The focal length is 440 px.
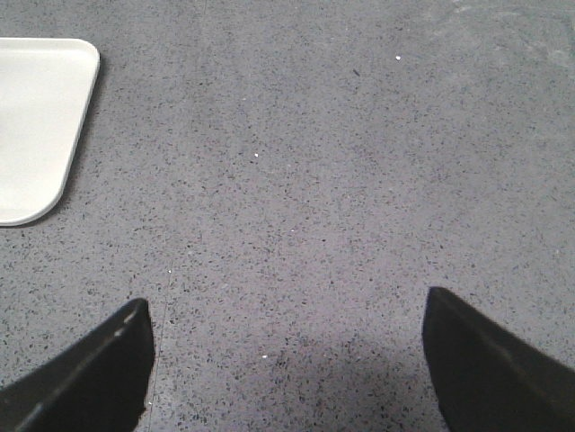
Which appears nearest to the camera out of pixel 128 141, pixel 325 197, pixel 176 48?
pixel 325 197

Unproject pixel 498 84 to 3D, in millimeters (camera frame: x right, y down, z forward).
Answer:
(225, -128, 471)

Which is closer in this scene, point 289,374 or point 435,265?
point 289,374

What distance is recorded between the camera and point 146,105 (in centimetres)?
43.4

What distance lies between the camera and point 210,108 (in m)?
0.44

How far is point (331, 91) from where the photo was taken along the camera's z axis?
455 millimetres

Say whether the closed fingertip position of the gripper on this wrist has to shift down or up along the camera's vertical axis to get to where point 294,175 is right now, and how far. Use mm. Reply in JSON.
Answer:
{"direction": "up", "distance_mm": 58}

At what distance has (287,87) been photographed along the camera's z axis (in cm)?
45.6

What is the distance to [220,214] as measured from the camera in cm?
36.9

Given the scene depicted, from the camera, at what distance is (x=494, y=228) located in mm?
372

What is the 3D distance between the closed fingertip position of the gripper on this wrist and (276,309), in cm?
21.6

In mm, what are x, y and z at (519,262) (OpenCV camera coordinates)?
(187, 45, 356)

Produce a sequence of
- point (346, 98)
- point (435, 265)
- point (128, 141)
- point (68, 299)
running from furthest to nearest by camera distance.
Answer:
point (346, 98) → point (128, 141) → point (435, 265) → point (68, 299)

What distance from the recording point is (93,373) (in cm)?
8.2

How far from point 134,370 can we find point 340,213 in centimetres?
28.8

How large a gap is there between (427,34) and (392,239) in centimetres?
28.0

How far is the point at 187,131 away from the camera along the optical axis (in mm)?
417

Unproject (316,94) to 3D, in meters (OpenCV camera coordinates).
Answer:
(0.033, -0.114, 0.453)

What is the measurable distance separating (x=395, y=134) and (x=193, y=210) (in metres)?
0.20

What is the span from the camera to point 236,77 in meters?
0.46

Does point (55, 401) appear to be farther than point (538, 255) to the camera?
No

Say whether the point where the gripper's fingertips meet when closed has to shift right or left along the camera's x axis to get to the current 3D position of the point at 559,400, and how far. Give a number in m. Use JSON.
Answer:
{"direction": "right", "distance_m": 0.038}

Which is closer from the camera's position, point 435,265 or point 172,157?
point 435,265

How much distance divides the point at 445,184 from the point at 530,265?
0.308 feet

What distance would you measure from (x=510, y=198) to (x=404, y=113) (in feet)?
0.41

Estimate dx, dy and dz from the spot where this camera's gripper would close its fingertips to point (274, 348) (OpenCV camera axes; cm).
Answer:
(-1.0, 6.9, 19.5)

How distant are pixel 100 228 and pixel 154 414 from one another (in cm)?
15.0
